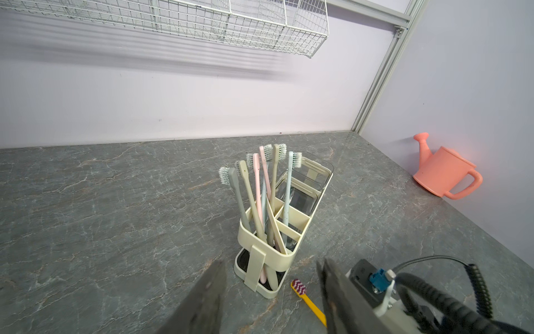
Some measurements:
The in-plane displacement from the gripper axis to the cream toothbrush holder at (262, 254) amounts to 0.8 cm to the left and 10.8 cm down.
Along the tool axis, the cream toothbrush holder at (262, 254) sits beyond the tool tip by 9.7 cm.
